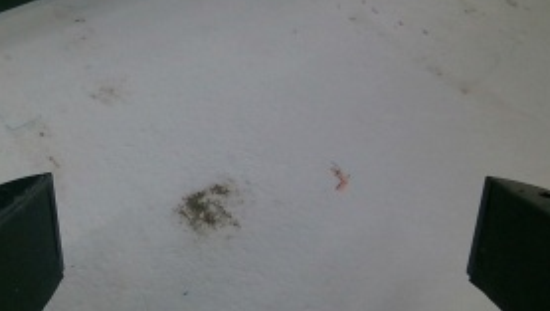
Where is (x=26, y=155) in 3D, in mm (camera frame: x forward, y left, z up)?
(159, 98, 0)

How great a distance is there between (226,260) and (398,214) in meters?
0.071

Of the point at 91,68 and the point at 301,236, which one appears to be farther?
the point at 91,68

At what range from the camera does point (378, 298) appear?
0.152 meters

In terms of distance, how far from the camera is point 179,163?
0.170 metres

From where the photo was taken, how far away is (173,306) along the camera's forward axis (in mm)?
136

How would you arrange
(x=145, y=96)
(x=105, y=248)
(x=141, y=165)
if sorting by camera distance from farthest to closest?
(x=145, y=96), (x=141, y=165), (x=105, y=248)

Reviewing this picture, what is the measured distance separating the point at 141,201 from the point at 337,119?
0.311 feet

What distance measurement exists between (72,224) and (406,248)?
0.404ft

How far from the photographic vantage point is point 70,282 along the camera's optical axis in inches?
5.28

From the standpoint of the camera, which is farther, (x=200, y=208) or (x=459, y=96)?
(x=459, y=96)

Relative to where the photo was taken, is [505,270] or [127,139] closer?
[505,270]

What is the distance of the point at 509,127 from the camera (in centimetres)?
21.6

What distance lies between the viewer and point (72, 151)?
0.164 meters

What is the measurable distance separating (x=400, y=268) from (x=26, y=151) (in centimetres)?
15.0

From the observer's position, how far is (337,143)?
19.1cm

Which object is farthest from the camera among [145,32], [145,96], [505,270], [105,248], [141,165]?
[145,32]

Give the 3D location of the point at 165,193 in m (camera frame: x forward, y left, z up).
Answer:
(0.161, 0.042, -0.014)

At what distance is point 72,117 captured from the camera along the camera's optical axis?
17.4cm

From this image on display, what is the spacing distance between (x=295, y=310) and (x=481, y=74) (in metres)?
0.165

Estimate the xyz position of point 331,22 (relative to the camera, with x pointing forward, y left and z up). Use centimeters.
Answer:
(24.3, -3.0, 7.3)

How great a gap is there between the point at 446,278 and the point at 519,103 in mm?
112

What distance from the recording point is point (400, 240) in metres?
0.167
